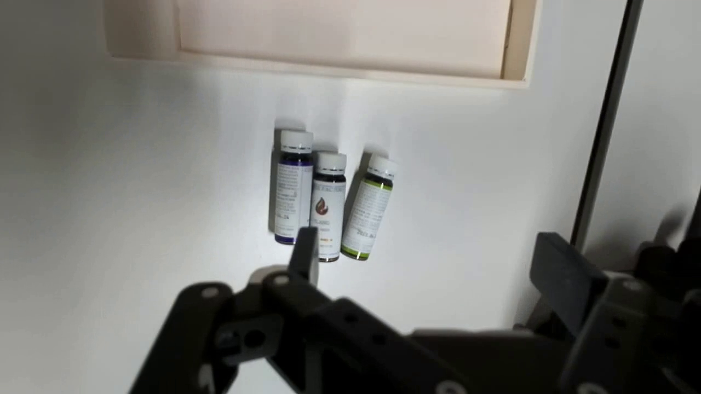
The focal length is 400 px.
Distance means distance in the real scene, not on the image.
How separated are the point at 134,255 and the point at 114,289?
0.03 m

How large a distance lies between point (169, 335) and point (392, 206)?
0.25m

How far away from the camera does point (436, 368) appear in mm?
74

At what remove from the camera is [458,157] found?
1.109ft

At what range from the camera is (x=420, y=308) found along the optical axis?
0.36m

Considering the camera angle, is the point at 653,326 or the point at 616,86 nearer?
the point at 653,326

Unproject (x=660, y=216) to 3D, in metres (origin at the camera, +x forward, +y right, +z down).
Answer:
(0.431, 0.329, 0.019)

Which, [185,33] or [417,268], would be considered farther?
[417,268]

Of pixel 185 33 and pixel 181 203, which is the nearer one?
pixel 185 33

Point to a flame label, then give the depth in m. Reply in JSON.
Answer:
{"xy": [328, 211], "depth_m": 0.296}

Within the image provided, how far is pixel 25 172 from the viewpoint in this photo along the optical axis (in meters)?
0.24

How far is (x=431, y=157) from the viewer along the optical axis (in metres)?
0.33

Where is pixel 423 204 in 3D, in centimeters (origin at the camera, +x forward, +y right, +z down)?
(33.7, 5.9, 0.5)

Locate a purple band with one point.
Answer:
(294, 192)

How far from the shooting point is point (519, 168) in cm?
36.1

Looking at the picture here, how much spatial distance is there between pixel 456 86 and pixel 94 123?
0.845 ft

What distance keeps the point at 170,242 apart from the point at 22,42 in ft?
0.47

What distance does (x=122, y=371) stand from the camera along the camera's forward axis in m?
0.29

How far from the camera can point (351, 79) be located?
294 mm
